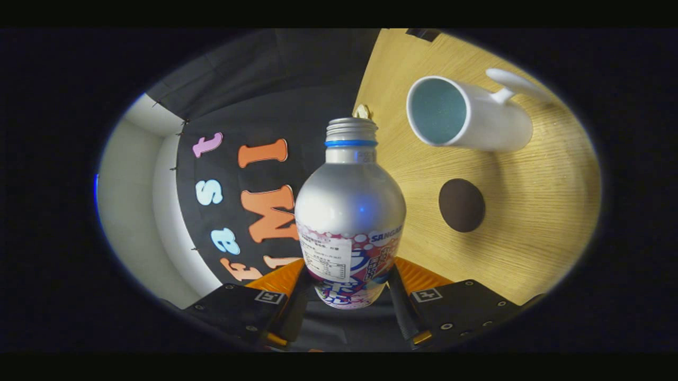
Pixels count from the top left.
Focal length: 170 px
Can you tell how far the silver aluminium bottle at column 349, row 211 is from the camera?
A. 74 mm
B. 140 mm

A

Could you estimate how far the surface at column 443, row 182 is from the camera?
A. 199 mm
B. 398 mm

A

Of the dark brown round coaster at column 462, row 205 and the black cloth booth wall at column 265, row 106, which lies nearer to the camera?
A. the dark brown round coaster
B. the black cloth booth wall

A

Distance from camera: which is greater, the surface at column 409, row 198 or the surface at column 442, row 187?
A. the surface at column 442, row 187
B. the surface at column 409, row 198

B

